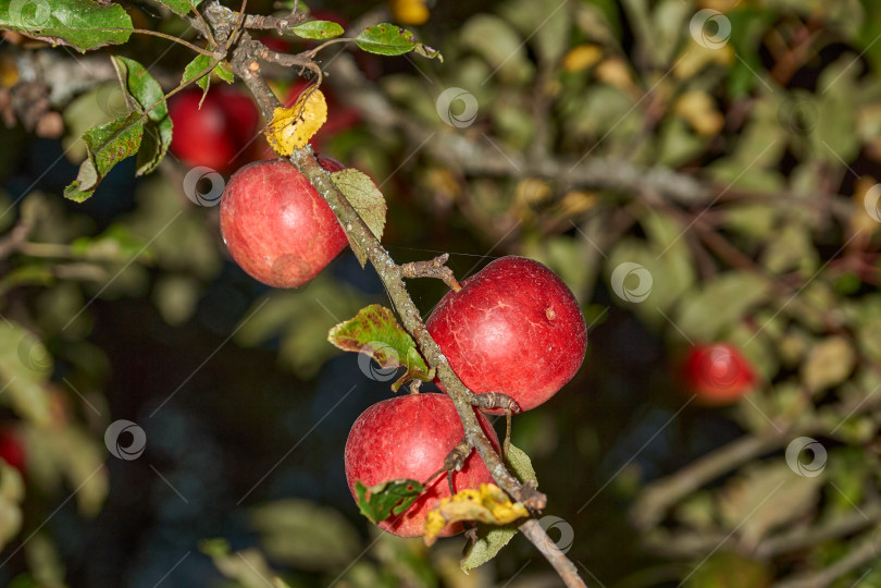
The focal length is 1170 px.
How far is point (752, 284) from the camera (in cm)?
89.9
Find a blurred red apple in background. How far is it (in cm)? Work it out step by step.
Position in the image: (213, 127)
Edge pixels: (174, 127), (258, 126)
Size in the image = √((258 - 174)² + (127 - 126)²) = 84 px
Real size ≈ 6.2 cm
Depth = focal length × real size / size in the image = 1170 × 6.2 / 84 = 86.4 cm
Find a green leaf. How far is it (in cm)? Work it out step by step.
Position in the image: (496, 533)
Edge pixels: (467, 573), (526, 455)
Size in the image = √((526 - 467)² + (573 - 455)²) = 132 px
Real size ≈ 5.6 cm
Depth = focal length × real size / size in the image = 1170 × 5.6 / 132 = 49.6 cm
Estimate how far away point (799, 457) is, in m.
0.977
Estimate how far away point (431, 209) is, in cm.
95.1
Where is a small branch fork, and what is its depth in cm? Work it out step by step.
Position in the image: (432, 271)
Edge pixels: (401, 266), (455, 276)
Size in the image = √((455 - 401)² + (276 - 266)²) = 55 px
Real size ≈ 2.2 cm
Depth = focal length × real size / size in the image = 1170 × 2.2 / 55 = 46.8 cm
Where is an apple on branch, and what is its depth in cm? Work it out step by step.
Position in the image: (511, 331)
Edge pixels: (439, 303), (583, 359)
Size in the image = √((583 - 439)² + (359 - 303)²) = 155 px
Real size ≈ 6.8 cm
Depth = focal length × real size / size in the image = 1170 × 6.8 / 155 = 51.3 cm
